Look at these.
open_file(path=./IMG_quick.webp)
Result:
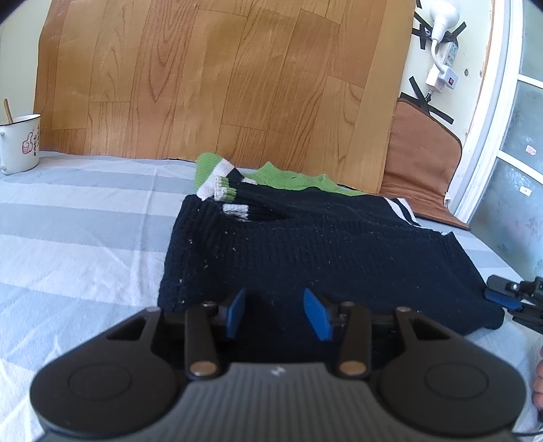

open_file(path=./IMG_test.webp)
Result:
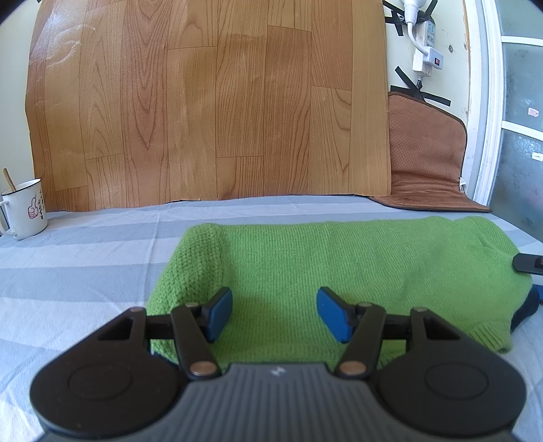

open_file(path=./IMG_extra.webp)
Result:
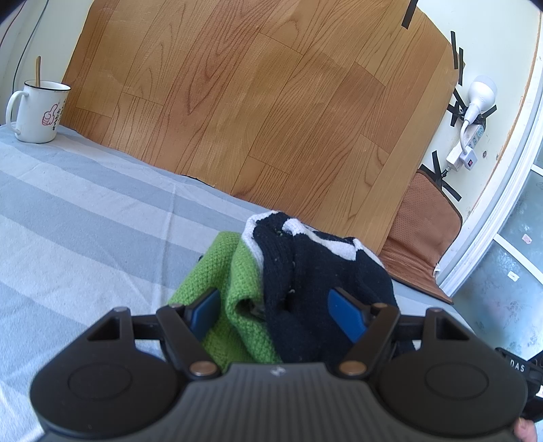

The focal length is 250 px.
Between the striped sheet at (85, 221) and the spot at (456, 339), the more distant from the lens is the striped sheet at (85, 221).
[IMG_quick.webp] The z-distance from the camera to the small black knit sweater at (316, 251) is 0.202 m.
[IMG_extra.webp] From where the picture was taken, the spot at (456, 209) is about 0.596 m away.
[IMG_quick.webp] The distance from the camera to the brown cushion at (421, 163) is 0.550 m.
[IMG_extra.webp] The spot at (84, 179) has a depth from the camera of 0.222 m.
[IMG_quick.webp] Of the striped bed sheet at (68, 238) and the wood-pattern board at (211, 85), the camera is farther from the wood-pattern board.
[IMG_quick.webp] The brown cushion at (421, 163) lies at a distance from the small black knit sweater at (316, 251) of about 0.519 m.
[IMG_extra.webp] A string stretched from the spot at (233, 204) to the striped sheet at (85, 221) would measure 0.247 m.
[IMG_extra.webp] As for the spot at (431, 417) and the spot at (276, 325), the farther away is the spot at (276, 325).
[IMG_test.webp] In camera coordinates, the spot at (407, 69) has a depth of 0.425 m.
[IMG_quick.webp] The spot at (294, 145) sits 0.463 m from the camera.
